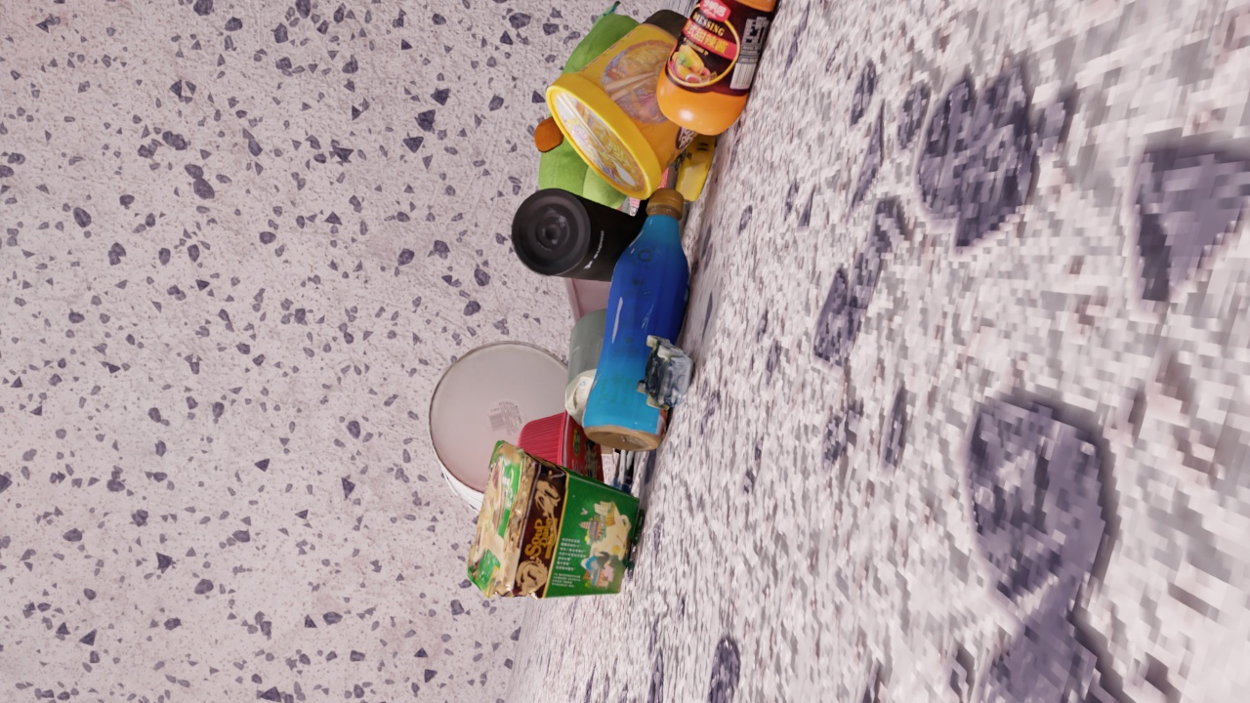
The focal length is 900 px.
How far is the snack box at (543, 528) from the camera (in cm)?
72.8
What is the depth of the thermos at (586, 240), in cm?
79.7
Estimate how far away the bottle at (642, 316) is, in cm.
72.2
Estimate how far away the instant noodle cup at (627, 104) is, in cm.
73.3
